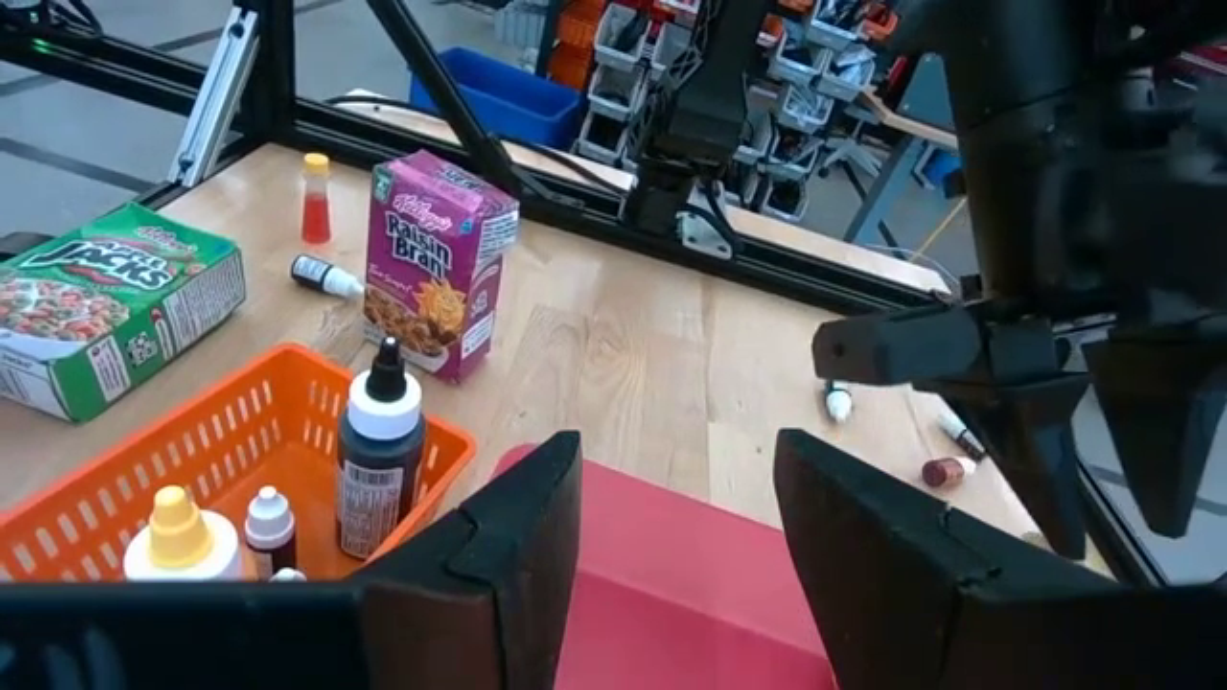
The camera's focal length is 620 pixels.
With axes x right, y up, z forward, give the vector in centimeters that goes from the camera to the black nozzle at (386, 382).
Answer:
(-8.8, -1.3, 23.5)
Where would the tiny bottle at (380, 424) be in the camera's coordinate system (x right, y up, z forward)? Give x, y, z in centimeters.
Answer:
(-9.1, -3.0, 23.7)
